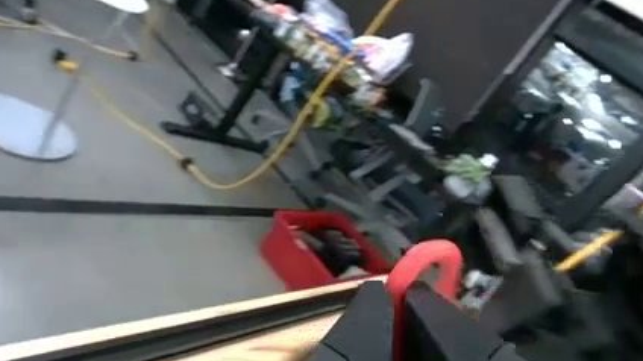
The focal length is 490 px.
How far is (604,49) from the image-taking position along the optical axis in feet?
10.164

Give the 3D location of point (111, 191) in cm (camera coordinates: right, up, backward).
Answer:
(-80.4, -4.6, -190.7)

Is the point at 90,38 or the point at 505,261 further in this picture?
the point at 90,38

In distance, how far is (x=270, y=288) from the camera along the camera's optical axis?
6.528ft

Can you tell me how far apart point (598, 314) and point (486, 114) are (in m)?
3.324

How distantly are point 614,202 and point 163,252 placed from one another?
1.445 meters

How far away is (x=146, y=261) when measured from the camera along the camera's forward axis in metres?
1.685

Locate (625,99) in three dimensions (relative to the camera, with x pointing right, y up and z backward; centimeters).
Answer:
(191.1, 50.9, -304.8)

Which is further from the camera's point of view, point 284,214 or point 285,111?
point 285,111

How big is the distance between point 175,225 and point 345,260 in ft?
2.429

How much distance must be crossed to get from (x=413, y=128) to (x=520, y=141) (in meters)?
1.242

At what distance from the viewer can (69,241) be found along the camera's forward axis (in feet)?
5.093

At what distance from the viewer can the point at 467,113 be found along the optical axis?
3.278m

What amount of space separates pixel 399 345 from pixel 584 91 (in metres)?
3.571

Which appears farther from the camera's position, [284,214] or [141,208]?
[284,214]

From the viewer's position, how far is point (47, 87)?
2.276 metres

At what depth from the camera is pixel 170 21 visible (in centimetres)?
440.9

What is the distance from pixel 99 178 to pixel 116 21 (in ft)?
6.608

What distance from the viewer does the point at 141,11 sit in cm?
171.7

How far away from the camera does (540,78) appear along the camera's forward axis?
3297 mm

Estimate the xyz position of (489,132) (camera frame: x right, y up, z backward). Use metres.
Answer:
(1.171, 0.330, -3.424)

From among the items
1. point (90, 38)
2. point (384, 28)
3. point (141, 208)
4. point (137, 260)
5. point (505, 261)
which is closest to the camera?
point (505, 261)

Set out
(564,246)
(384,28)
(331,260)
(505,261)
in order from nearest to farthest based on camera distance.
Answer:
1. (505,261)
2. (564,246)
3. (331,260)
4. (384,28)
